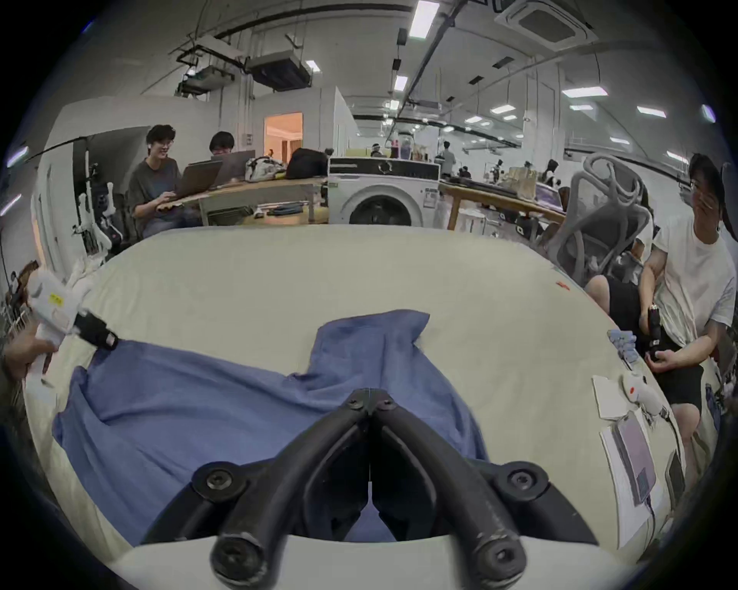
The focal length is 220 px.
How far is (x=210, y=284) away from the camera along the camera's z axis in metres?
0.41

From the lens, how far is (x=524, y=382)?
23.7 centimetres

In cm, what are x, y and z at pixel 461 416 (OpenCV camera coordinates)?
(9.6, 12.7, 19.2)

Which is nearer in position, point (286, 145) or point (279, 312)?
point (279, 312)

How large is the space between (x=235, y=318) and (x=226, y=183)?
3.850 feet

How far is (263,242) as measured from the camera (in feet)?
2.11

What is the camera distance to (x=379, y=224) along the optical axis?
3.851 feet

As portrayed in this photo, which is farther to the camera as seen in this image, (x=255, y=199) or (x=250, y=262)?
(x=255, y=199)

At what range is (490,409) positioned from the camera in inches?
8.26

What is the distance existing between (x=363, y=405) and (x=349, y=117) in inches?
319.86

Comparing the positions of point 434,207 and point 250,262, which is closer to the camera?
point 250,262

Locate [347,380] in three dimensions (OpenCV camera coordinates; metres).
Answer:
(-0.024, 0.098, 0.237)

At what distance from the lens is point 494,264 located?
57.4 centimetres

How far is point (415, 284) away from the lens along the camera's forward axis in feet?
1.48

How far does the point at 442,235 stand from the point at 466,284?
1.295ft

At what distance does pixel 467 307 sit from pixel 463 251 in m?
0.34

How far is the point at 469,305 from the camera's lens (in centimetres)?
39.0

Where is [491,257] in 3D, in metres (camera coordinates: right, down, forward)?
(0.395, -0.120, 0.627)

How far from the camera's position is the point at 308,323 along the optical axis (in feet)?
1.09

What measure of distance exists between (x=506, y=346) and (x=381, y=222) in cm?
100.8

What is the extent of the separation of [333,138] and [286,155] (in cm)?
138.7

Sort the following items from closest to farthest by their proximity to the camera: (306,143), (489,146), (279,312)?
1. (279,312)
2. (306,143)
3. (489,146)

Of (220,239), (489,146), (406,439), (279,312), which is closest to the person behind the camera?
(406,439)
